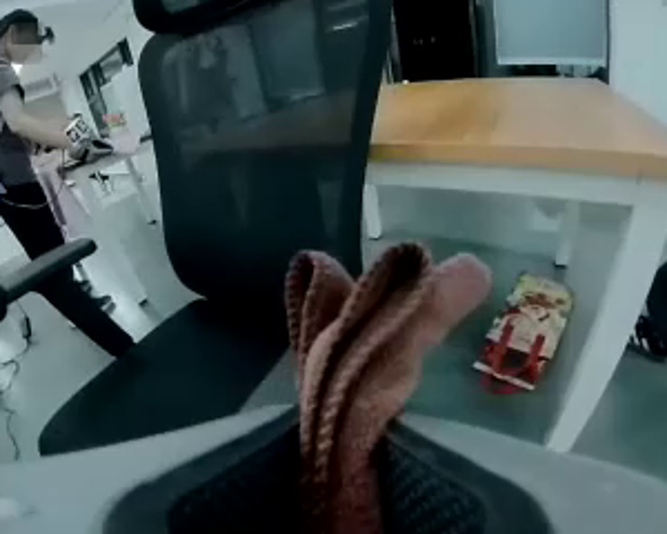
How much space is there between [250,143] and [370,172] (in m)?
0.184

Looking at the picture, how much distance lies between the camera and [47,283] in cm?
47.8

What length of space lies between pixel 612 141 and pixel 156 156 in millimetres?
728

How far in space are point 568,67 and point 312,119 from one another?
2721 mm

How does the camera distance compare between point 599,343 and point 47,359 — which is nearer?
point 599,343

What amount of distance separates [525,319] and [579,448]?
0.382 meters

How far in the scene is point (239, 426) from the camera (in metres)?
0.086

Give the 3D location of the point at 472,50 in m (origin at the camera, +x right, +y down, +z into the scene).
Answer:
(1.182, -1.826, 2.408)

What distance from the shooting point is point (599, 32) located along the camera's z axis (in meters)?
1.729

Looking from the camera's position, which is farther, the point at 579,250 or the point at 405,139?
the point at 579,250

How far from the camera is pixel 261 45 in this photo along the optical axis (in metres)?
0.405

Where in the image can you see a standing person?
(10, 145)

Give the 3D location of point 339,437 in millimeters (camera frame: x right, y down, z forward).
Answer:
(1, 46, 86)

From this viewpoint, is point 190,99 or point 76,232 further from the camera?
point 76,232

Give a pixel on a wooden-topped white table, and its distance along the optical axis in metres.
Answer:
[512, 141], 0.341 metres

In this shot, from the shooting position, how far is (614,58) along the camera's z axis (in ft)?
5.471

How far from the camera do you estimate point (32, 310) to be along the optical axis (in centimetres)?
170.4

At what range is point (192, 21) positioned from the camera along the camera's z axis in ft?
1.455

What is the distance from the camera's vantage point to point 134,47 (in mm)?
3708
